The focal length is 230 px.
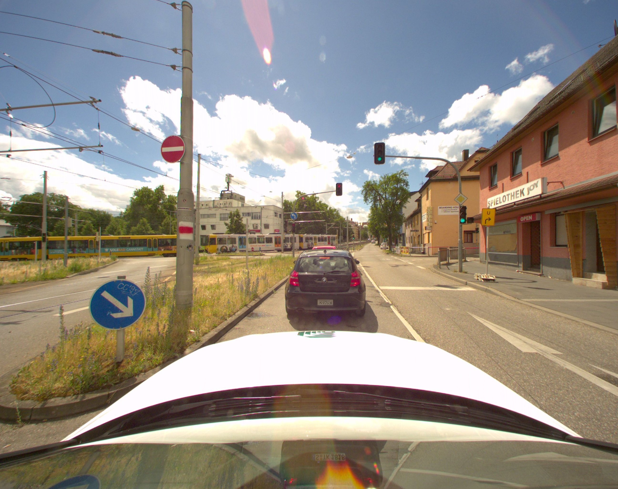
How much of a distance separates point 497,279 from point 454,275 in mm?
1437

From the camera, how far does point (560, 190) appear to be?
8.57 metres

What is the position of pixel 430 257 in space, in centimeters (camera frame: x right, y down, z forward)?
(1214, 145, 2389)

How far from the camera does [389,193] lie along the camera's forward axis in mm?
35494

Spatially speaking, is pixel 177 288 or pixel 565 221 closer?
pixel 177 288

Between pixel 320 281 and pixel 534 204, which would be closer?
pixel 320 281

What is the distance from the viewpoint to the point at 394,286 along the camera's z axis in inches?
323

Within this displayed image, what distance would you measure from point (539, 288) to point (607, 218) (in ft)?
9.43

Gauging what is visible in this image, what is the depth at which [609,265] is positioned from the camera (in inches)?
274

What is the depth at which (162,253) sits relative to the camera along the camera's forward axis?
1405 inches

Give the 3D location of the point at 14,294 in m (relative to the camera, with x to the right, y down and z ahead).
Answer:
(-9.83, 1.67, 7.62)

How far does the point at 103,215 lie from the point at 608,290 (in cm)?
10980

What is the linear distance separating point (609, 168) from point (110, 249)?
155 feet

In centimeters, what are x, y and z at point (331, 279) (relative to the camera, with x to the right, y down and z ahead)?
(34, 69, 448)

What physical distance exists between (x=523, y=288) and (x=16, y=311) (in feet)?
44.9

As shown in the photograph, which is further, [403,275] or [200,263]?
[200,263]

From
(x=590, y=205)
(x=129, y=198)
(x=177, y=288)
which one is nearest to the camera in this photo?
(x=177, y=288)

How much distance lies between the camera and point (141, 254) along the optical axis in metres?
34.9

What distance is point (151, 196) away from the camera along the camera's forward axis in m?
68.9

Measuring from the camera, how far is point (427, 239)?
28505 mm

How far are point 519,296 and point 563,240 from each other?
5.25 metres

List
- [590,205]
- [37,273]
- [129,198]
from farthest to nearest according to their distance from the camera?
[129,198] > [37,273] > [590,205]

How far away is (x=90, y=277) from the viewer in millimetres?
11886
